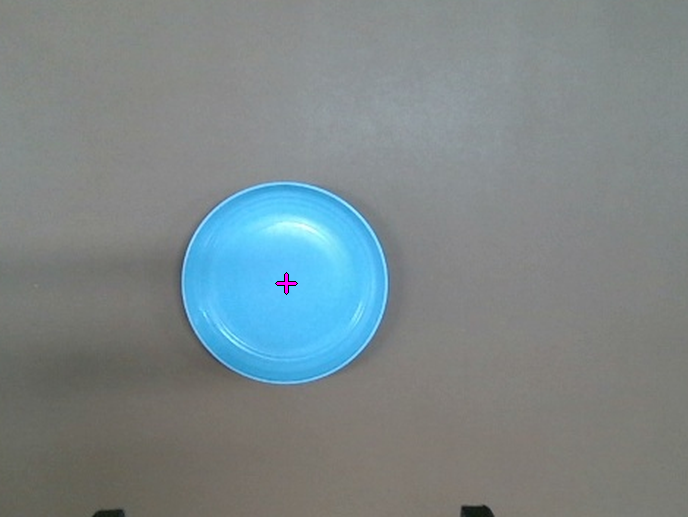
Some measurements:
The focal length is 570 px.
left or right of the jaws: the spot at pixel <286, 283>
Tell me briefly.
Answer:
Should be left.
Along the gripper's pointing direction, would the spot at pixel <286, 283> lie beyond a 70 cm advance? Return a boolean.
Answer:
False
